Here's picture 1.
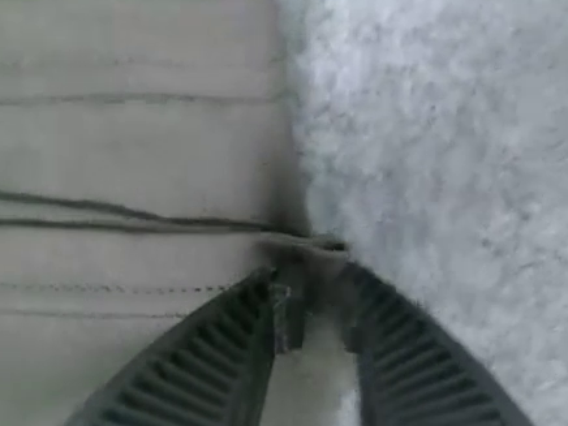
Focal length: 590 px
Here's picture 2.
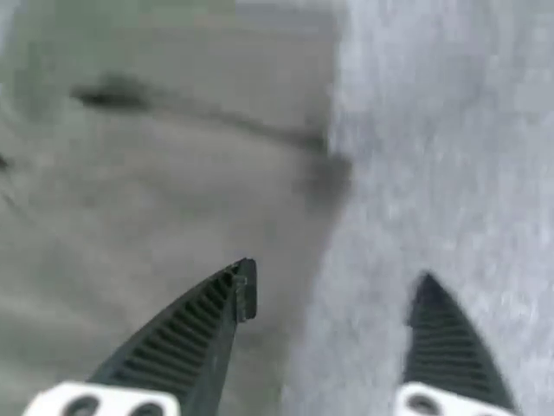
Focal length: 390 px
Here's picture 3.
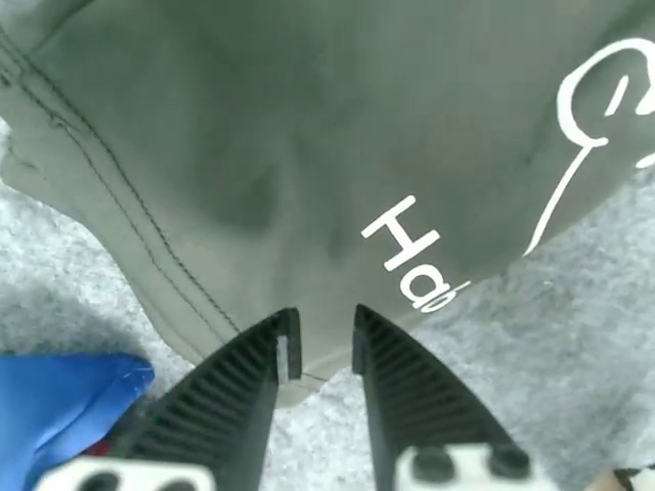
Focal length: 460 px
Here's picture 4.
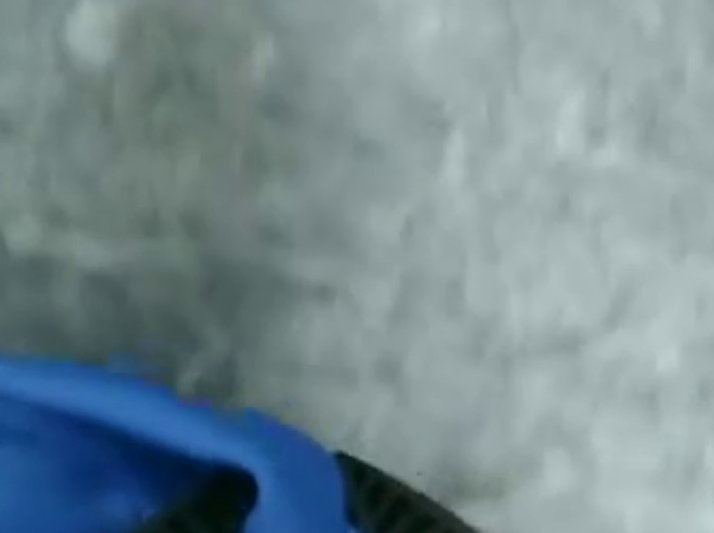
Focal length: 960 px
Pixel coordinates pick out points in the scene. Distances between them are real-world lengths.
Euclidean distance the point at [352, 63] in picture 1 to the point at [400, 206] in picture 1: 0.031 meters
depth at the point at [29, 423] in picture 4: 0.126 meters
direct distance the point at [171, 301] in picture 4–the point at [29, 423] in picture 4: 0.028 meters
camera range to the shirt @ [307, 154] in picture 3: 0.146 meters
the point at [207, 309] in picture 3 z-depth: 0.177 meters
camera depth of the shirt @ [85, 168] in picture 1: 0.115 meters
